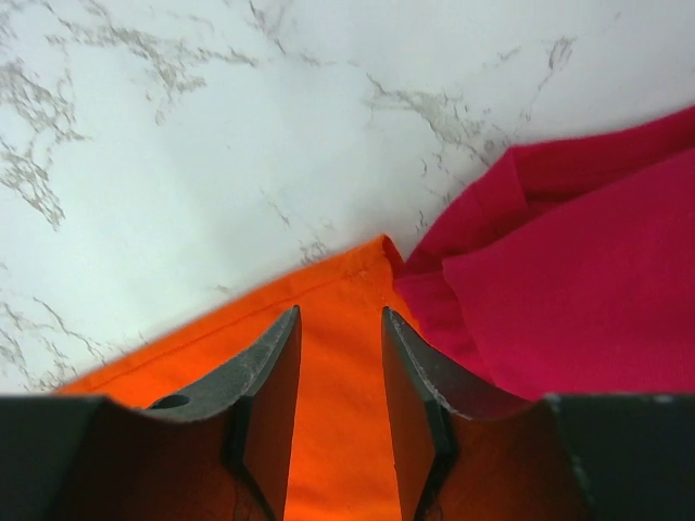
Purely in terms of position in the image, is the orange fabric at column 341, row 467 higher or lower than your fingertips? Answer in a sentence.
The orange fabric at column 341, row 467 is lower in the image.
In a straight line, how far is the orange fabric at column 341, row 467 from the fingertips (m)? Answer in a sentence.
It's 0.102 m.
